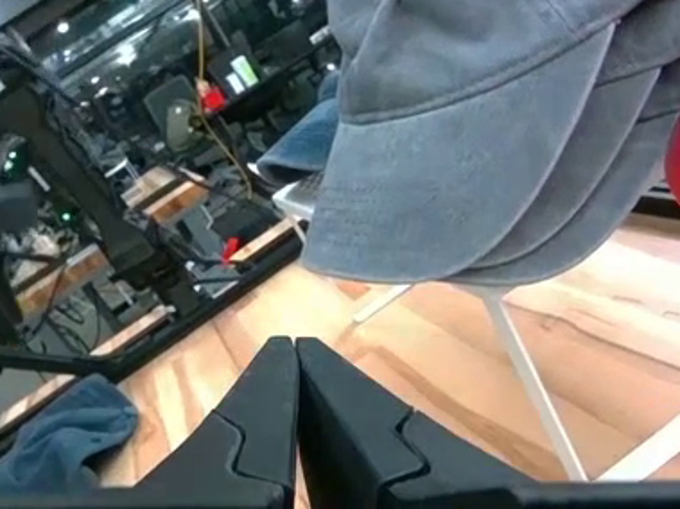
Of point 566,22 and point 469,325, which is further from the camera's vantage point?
point 469,325

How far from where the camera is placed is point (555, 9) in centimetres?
24.8

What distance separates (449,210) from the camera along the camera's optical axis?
10.11 inches

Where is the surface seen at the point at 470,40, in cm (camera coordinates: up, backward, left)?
(9.1, -25.9, -5.4)

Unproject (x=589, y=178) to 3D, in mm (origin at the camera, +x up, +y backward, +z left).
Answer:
(31, -259, -102)

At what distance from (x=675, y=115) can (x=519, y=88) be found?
81 mm

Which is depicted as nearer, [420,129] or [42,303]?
[420,129]

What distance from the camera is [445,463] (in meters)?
0.06

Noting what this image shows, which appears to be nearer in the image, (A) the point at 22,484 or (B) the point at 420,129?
(B) the point at 420,129

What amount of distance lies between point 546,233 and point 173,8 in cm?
439.9

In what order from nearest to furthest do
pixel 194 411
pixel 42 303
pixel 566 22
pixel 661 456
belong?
pixel 566 22 → pixel 661 456 → pixel 194 411 → pixel 42 303

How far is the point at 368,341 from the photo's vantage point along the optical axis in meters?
0.56

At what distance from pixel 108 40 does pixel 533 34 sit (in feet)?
14.15

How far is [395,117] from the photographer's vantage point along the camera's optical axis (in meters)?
0.28

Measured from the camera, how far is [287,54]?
416.0cm

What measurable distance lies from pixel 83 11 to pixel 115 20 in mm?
223

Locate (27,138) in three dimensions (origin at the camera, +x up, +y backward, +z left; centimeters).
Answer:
(14.0, -65.9, 37.5)

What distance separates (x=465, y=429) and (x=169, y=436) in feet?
1.06

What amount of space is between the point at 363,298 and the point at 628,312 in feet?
0.88

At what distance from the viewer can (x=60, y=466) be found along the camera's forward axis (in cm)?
56.0

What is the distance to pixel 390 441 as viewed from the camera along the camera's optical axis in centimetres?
6.8

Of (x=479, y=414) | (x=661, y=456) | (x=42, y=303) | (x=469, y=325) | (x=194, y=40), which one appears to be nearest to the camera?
(x=661, y=456)

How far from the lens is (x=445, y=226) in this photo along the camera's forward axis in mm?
257
